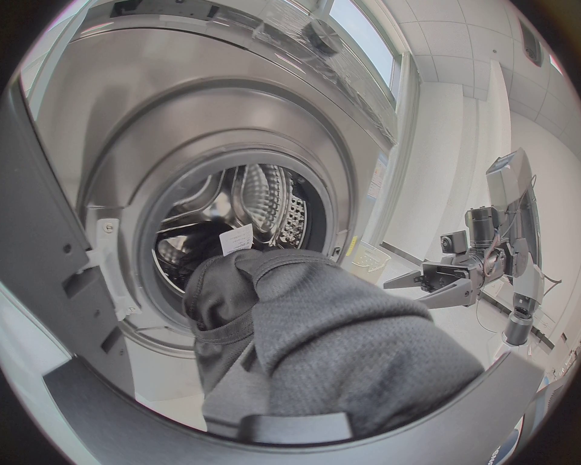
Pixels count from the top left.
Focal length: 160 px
> checking depth order, the spot at pixel <325, 226> or the spot at pixel <367, 270> nearer the camera?
The spot at pixel <325, 226>.
> Q: distance between the spot at pixel <231, 164> and the spot at pixel <395, 226>?
101.4 inches.
> Does the spot at pixel <323, 169> appear closer to the camera than the spot at pixel <231, 164> in this picture? Reply YES or NO.
NO.
> 50 inches — is the spot at pixel <395, 226> closer than that to the camera? Reply YES or NO.
NO.
> From the spot at pixel <325, 226>, how far is the spot at pixel <367, 270>?
18.4 inches.
> depth check: the spot at pixel <388, 146> vs the spot at pixel <260, 113>, which is farther
The spot at pixel <388, 146>.
